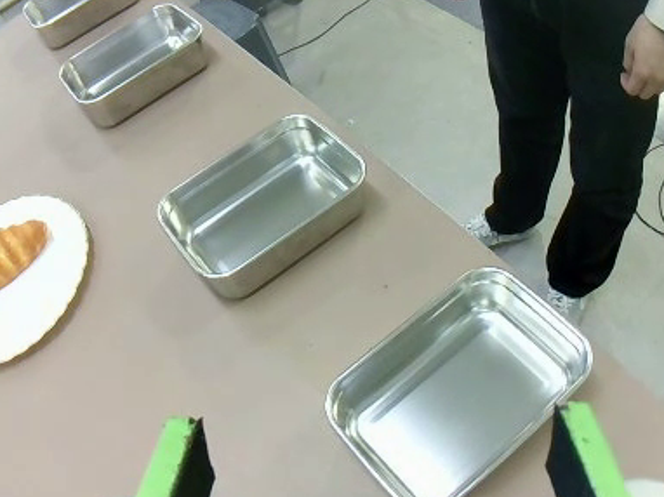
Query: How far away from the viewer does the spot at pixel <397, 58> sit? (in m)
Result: 2.162 metres
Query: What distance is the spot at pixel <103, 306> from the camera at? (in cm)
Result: 60.3 centimetres
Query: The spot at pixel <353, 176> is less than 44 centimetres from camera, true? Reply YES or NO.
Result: NO
